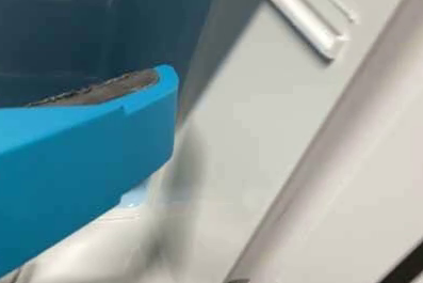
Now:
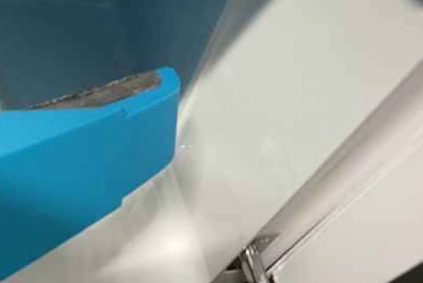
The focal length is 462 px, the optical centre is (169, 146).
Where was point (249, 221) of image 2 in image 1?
[219, 267]
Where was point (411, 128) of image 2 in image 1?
[339, 170]
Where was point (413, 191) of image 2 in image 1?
[349, 227]
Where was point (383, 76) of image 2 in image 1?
[305, 125]
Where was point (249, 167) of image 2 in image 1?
[215, 215]
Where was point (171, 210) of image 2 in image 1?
[154, 264]
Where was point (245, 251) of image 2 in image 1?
out of view
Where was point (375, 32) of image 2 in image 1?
[296, 89]
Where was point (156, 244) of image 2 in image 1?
out of view
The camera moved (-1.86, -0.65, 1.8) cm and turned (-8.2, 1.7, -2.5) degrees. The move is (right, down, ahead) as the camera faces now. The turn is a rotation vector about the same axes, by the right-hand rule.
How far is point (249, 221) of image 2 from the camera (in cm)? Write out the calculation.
Same point in image 1: (219, 267)
Lens distortion: small
Without the rotation = (219, 267) rotated by (8.2, -1.7, 2.5) degrees = (200, 200)
Parallax in x = 200 - 249 = -49 px
Pixels from centre = 200 - 169 = 31 px
Depth = (focal length * move right - pixels from centre * move ahead) / parallax = (462 * (-1.86) - 31 * 1.8) / (-49) = (-859.32 - 55.8) / (-49) = -915.12 / (-49) = 18.7 cm
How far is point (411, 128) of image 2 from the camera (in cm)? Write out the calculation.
Same point in image 1: (339, 170)
Lens distortion: small
Without the rotation = (339, 170) rotated by (8.2, -1.7, 2.5) degrees = (324, 111)
Parallax in x = 324 - 411 = -87 px
Pixels from centre = 324 - 169 = 155 px
Depth = (focal length * move right - pixels from centre * move ahead) / parallax = (462 * (-1.86) - 155 * 1.8) / (-87) = (-859.32 - 279) / (-87) = -1138.32 / (-87) = 13.1 cm
